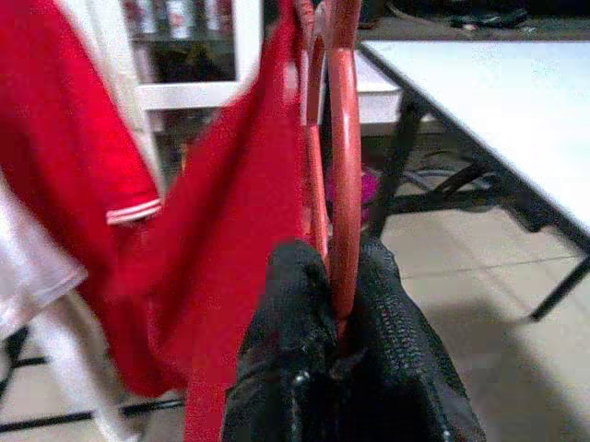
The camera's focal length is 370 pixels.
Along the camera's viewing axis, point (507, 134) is 10.9 in out.
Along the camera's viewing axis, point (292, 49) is 6.4 in out.
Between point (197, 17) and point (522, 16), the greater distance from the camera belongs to point (522, 16).
